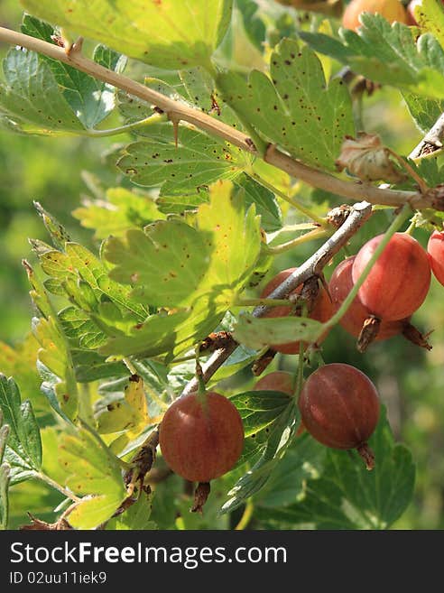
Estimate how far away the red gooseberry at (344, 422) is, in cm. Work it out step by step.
Endpoints: (322, 365), (371, 469)
True span ≈ 2.4 cm
Span in pixels = √((371 − 322)² + (469 − 365)²) = 115 px
Focal length ≈ 2050 px
Distance from the camera = focal length × true span / span in pixels = 2050 × 2.4 / 115 = 42.8 cm
